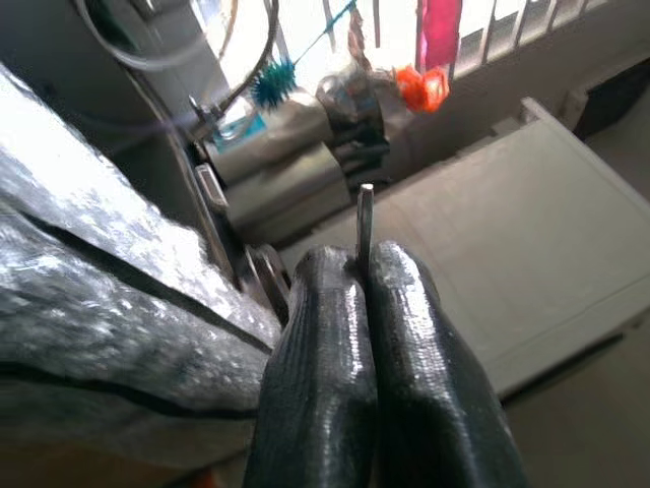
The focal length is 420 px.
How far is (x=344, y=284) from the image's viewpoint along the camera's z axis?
74 mm

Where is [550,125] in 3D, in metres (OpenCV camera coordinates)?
(0.585, -0.306, 1.082)

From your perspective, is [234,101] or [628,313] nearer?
[234,101]

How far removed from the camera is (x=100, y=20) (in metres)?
0.55

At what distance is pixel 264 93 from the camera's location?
641mm

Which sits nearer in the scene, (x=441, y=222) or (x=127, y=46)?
(x=127, y=46)

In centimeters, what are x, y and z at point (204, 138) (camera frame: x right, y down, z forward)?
(-18.4, -15.3, 61.0)

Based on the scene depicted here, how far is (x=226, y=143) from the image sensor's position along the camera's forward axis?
2.461ft

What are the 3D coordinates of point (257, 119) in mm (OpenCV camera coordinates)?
(-118, -203, 684)

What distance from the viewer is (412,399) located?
0.187 feet

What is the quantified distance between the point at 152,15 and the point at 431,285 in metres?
0.67

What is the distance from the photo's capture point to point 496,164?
3.481ft

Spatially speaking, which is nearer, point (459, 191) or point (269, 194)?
point (269, 194)

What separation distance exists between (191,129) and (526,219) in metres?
0.77

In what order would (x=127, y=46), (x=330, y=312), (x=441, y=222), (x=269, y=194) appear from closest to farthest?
(x=330, y=312), (x=127, y=46), (x=269, y=194), (x=441, y=222)

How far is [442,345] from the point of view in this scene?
0.06 m

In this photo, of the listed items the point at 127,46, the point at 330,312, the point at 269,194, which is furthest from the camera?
the point at 269,194

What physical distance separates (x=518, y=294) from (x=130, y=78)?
856mm

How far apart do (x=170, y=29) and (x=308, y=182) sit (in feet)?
1.06

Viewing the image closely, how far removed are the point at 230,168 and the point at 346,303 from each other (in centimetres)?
74.6

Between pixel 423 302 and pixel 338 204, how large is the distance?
75.7 centimetres

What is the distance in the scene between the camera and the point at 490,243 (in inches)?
38.02

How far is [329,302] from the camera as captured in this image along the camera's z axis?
68 millimetres
